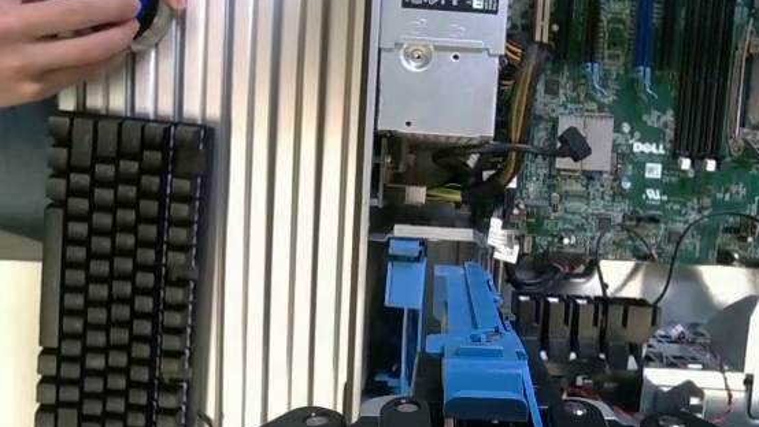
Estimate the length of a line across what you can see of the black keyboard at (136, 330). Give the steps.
True span ≈ 12.4 cm
Edges: (39, 325), (193, 333)
Span in pixels = sqrt((193 - 39)^2 + (333 - 325)^2) = 154 px
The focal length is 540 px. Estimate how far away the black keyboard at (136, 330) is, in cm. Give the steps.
Distance from the camera = focal length * true span / span in pixels = 540 * 12.4 / 154 = 43.5 cm
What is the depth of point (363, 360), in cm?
30.2
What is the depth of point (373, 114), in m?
0.28
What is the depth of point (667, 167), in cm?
44.2
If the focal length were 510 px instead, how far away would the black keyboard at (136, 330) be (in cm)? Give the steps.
Distance from the camera = focal length * true span / span in pixels = 510 * 12.4 / 154 = 41.1 cm
